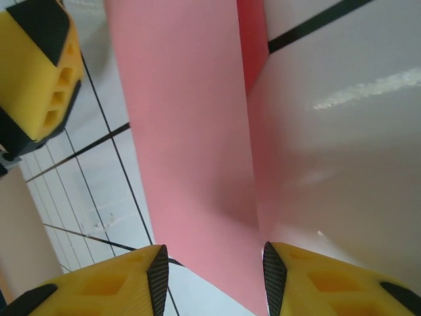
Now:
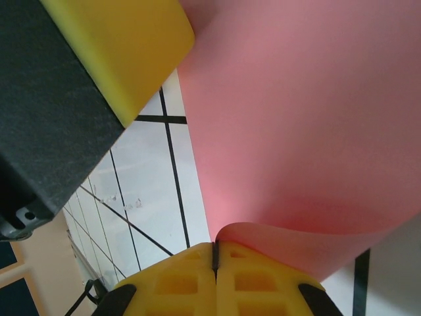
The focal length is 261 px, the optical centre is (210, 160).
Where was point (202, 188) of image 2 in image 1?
[142, 176]
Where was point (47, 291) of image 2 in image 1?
out of view
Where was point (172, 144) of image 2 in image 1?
[119, 152]
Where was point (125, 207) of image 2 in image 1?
[105, 229]
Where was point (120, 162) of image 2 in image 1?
[94, 188]
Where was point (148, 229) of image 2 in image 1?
[123, 238]
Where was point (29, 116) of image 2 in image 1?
out of view
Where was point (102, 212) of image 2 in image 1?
[91, 248]
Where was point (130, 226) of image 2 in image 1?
[112, 246]
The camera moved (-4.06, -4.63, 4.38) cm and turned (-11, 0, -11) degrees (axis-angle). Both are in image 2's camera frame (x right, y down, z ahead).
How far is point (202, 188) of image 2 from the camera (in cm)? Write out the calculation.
In image 1: (142, 176)
Lens distortion: small
Corrected for the turn = (142, 176) rotated by (11, 0, 11) degrees = (144, 112)
Shift in y = 112 - 188 = -76 px
Pixels from centre = 112 - 160 = -48 px
Depth = (focal length * move down - pixels from centre * move ahead) / shift = (261 * (-4.63) - (-48) * 4.38) / (-76) = (-1208.43 - (-210.24)) / (-76) = -998.19 / (-76) = 13.1 cm
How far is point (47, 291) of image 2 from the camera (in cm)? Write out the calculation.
In image 1: out of view, so can't triangulate
Depth: about 63.7 cm
